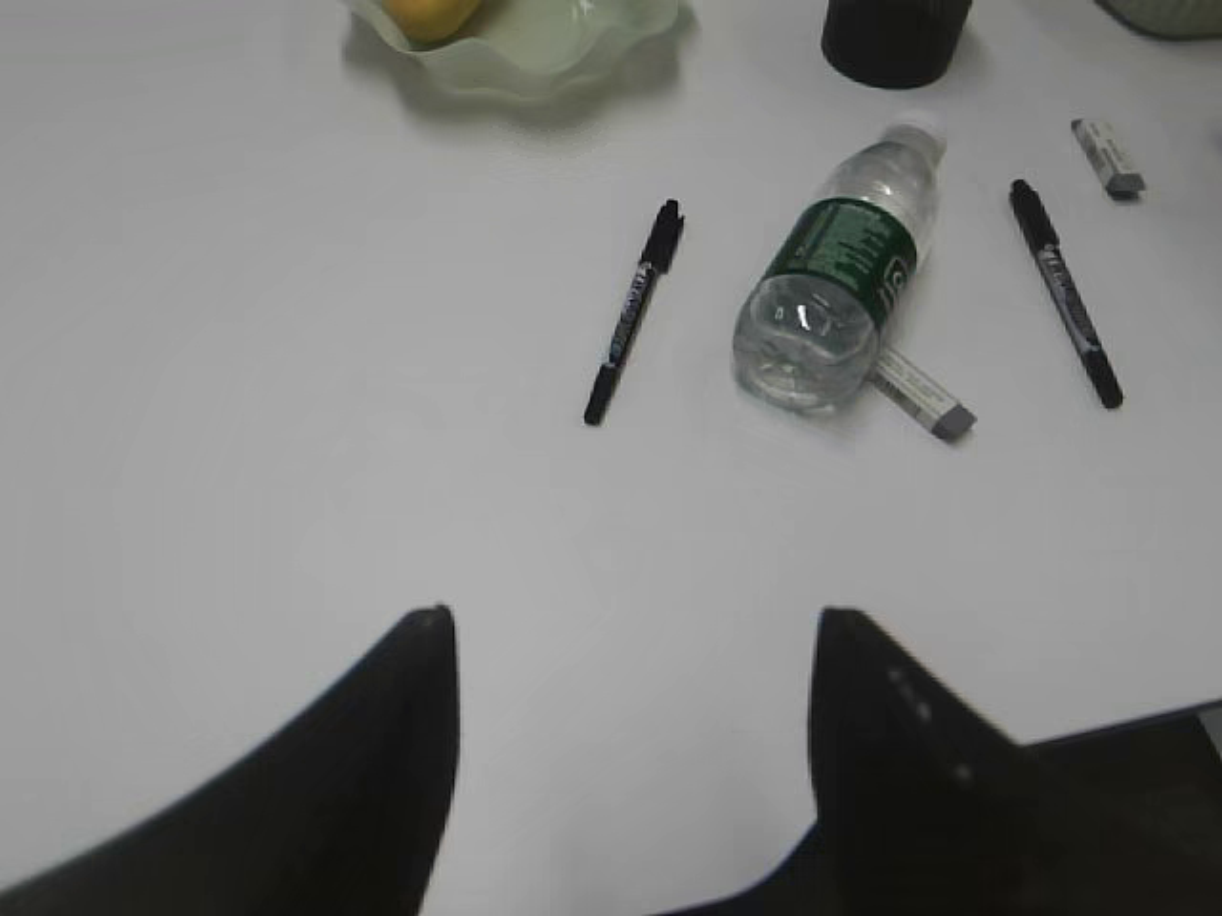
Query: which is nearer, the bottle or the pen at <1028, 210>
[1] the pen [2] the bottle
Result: [2] the bottle
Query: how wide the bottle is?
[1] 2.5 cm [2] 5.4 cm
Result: [2] 5.4 cm
